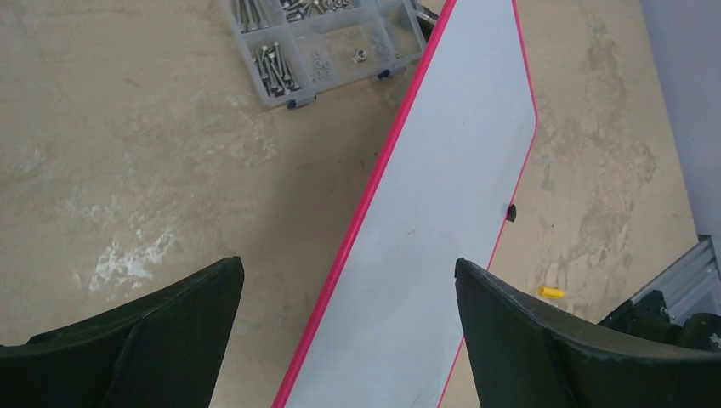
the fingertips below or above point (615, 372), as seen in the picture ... above
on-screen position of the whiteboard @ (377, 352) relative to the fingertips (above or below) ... below
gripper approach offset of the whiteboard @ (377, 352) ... 0.8 inches
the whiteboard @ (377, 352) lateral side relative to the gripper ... right
